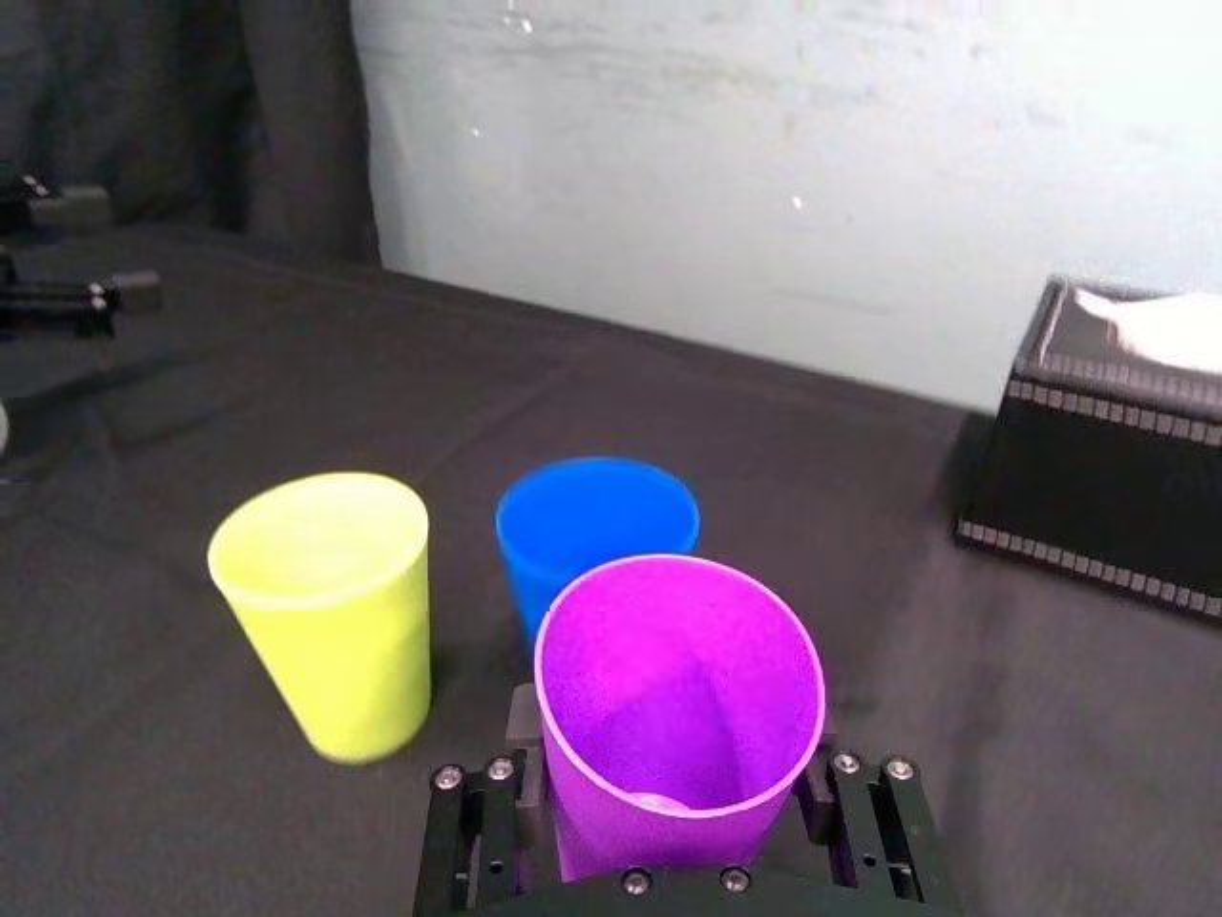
How long would the yellow-green tapered plastic cup at (319, 562) be if I held it up to a ruler?
=> Around 9.4 cm.
If you stretched a string from the yellow-green tapered plastic cup at (319, 562) straight to the blue cup at (579, 514), how long would it be?
=> Around 9.1 cm.
Not the length, the width: how wide is the yellow-green tapered plastic cup at (319, 562)?
=> Around 5.4 cm.
